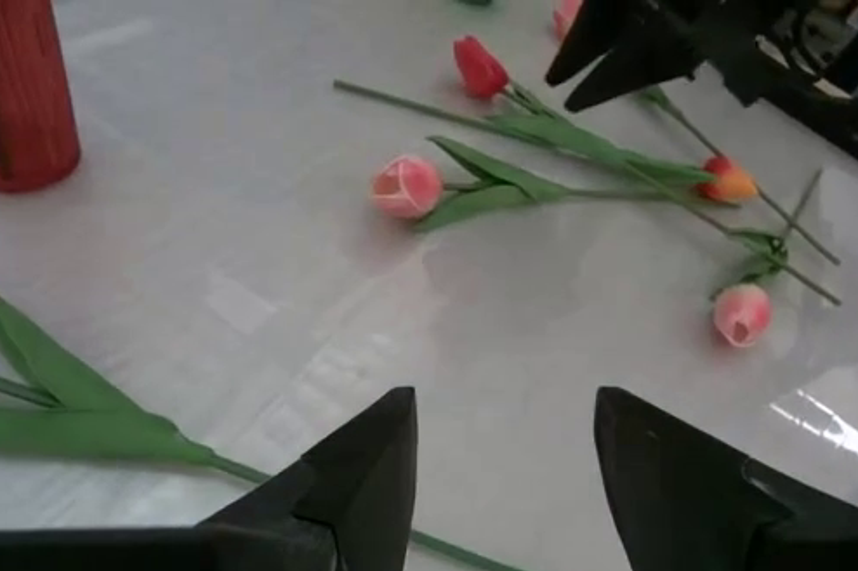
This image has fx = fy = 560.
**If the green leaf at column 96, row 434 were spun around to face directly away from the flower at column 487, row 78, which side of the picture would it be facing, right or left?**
left

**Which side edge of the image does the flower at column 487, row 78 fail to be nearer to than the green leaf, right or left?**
left

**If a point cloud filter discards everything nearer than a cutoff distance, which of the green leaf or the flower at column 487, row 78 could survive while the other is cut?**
the flower

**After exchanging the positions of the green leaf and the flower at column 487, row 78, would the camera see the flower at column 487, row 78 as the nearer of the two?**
yes

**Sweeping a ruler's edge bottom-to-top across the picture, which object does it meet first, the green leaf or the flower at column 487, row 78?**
the green leaf

